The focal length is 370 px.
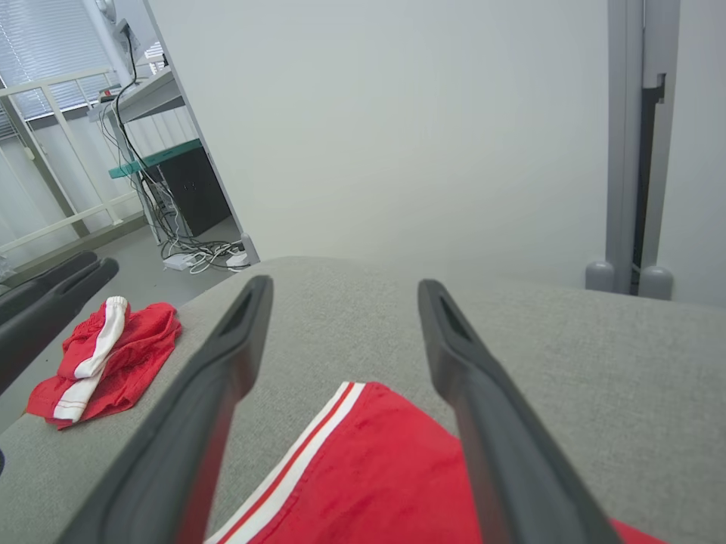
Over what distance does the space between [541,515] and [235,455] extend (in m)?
0.255

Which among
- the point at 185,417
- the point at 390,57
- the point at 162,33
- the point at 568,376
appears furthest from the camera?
the point at 162,33

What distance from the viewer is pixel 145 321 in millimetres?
422

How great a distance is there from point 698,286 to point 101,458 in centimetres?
73.0

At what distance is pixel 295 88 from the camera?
30.47 inches

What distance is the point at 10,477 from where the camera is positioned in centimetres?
29.7

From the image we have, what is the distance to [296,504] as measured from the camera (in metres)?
0.175

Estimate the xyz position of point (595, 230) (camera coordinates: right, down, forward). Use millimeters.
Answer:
(348, -63, 562)

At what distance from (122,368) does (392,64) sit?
1.969 feet

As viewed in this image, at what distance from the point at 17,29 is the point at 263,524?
11.230 ft

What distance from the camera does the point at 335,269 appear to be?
52.8 cm

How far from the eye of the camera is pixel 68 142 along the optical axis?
2451 mm

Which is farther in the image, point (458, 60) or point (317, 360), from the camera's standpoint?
point (458, 60)

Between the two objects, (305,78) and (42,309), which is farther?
(305,78)

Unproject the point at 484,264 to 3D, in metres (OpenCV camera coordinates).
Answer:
(0.231, -0.015, 0.715)

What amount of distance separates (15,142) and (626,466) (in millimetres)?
3321

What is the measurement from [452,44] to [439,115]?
0.344 ft

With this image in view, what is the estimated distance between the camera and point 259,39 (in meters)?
0.763

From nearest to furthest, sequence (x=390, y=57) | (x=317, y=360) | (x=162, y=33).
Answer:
(x=317, y=360), (x=390, y=57), (x=162, y=33)

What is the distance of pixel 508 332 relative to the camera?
0.310 m

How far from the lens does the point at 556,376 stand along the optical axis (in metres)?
0.256

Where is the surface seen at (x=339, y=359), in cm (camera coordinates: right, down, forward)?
(-2.1, 7.6, 32.4)

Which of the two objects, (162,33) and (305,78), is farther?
(162,33)
